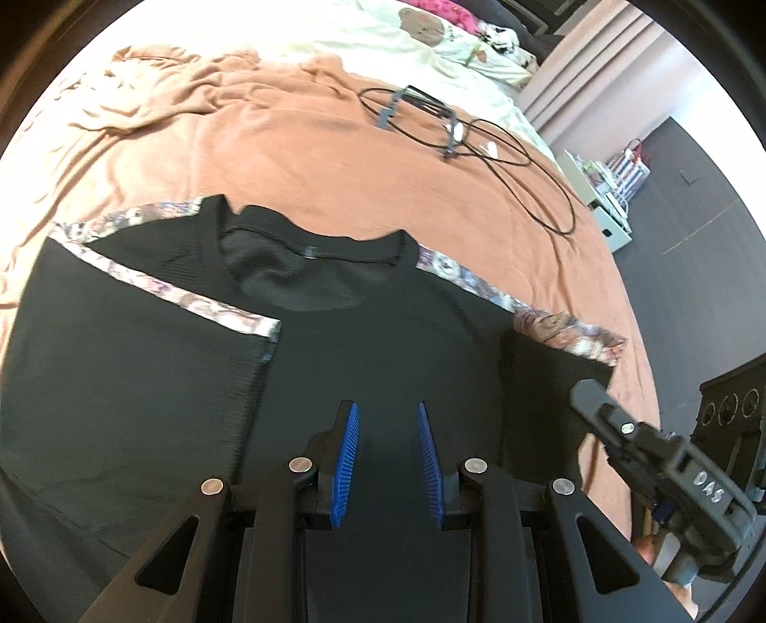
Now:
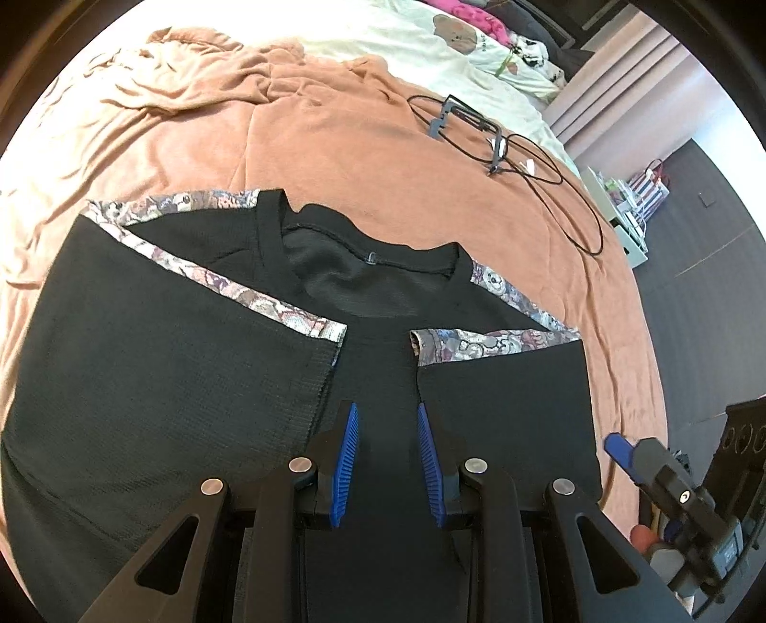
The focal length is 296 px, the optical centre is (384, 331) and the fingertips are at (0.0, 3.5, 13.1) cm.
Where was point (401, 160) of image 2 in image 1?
[345, 153]
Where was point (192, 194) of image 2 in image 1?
[143, 208]
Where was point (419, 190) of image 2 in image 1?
[363, 180]
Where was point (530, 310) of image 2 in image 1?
[489, 294]
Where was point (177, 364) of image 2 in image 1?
[129, 368]
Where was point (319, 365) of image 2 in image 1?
[250, 360]
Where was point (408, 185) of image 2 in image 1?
[352, 176]
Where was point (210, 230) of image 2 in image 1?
[156, 240]
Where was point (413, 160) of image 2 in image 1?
[358, 151]
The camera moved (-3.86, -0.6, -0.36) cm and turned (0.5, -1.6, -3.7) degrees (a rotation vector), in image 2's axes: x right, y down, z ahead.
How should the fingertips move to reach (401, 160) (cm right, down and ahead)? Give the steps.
Same point in image 1: (345, 153)
Lens distortion: too large to triangulate
Depth ~ 26.7 cm
Right of the camera ~ 1.8 cm
Down from the camera ~ -17.6 cm
Offset = (right, down, depth) - fingertips = (1.8, -17.6, 26.7) - (0.0, 3.5, 13.1) = (1.8, -21.1, 13.6) cm
Would closing now pinch that exact spot? no
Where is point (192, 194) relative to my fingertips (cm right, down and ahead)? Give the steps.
Same point in image 1: (143, 208)
Lens distortion: too large to triangulate
Depth ~ 17.7 cm
Right of the camera ~ -15.0 cm
Down from the camera ~ -10.8 cm
Offset = (right, down, depth) - fingertips = (-15.0, -10.8, 17.7) - (0.0, 3.5, 13.1) = (-15.0, -14.3, 4.6) cm
Would closing now pinch that exact spot? no
